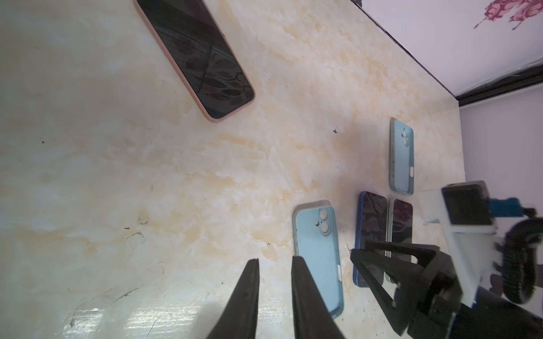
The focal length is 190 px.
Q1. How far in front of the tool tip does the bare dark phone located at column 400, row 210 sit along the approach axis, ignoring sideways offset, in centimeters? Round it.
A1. About 24 cm along the axis.

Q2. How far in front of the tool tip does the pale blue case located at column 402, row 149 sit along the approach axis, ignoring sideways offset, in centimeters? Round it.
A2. About 33 cm along the axis.

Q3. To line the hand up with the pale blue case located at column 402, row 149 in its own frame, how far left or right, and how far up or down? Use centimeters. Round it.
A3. You'd move 29 cm right and 8 cm down.

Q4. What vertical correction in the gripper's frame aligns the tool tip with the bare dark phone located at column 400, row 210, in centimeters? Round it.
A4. You'd move 17 cm down.

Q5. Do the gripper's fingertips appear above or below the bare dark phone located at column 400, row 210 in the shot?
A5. The gripper's fingertips appear below the bare dark phone located at column 400, row 210 in the shot.

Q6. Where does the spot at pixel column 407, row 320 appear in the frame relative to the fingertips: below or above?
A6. The spot at pixel column 407, row 320 appears below the fingertips in the frame.

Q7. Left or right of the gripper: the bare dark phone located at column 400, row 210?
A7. The bare dark phone located at column 400, row 210? right.

